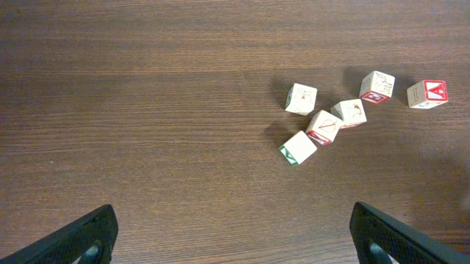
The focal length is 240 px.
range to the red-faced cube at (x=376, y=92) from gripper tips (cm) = 29.8
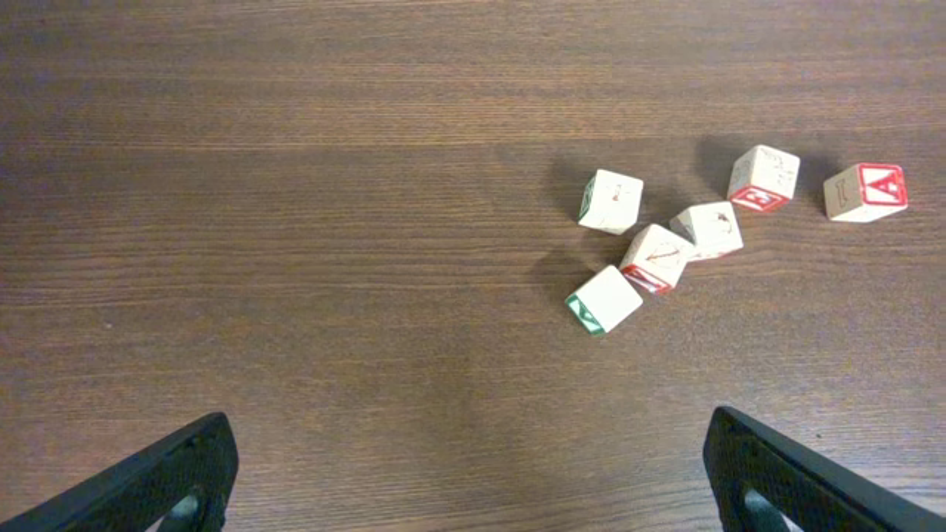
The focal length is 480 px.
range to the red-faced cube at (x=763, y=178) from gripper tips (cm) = 30.3
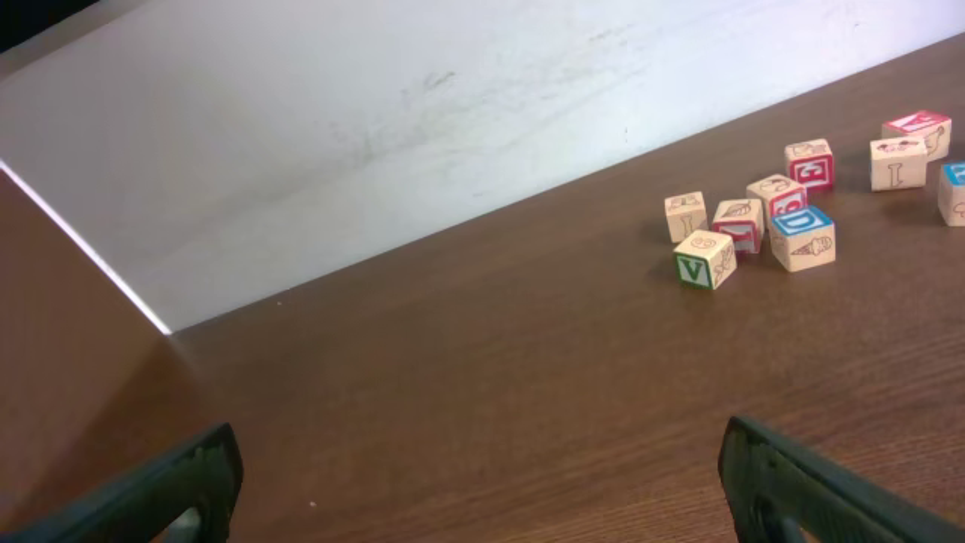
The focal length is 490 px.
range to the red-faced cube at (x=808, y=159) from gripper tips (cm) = 41.8
